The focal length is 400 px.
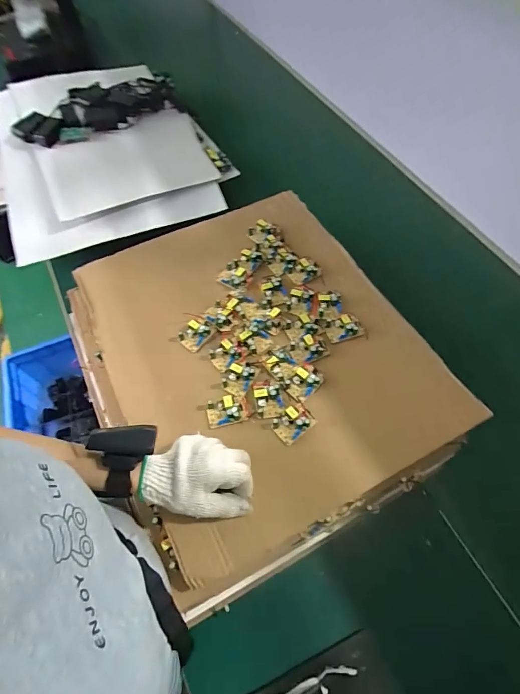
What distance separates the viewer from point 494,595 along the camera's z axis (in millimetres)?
499

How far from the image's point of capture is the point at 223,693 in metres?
0.46

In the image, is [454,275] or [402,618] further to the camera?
[454,275]

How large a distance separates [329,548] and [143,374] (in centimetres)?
35.4

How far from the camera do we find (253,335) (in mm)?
573

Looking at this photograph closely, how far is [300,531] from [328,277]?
1.205 feet

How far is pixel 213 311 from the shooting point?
59.5 centimetres

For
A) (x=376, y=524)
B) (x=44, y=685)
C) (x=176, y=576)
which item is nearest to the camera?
(x=44, y=685)

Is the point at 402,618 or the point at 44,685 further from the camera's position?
the point at 402,618

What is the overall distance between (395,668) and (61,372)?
1.21 m

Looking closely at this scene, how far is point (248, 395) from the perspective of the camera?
542 mm

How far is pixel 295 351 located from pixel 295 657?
0.38 metres

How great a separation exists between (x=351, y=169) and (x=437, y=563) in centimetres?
118.1

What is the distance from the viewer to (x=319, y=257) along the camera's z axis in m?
0.65

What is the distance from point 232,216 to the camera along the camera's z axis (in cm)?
69.4

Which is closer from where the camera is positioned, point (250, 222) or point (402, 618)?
point (402, 618)

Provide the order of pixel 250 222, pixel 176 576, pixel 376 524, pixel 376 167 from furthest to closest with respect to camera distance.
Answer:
pixel 376 167, pixel 250 222, pixel 376 524, pixel 176 576

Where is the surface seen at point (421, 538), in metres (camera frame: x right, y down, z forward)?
(0.219, 0.259, 0.540)

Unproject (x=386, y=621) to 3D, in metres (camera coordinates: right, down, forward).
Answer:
(0.158, 0.341, 0.496)

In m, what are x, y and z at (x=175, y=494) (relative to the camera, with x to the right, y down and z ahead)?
(-0.092, 0.161, 0.435)

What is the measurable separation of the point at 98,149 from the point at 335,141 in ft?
2.36

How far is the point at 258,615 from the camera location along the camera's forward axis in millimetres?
508

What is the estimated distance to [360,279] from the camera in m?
0.61
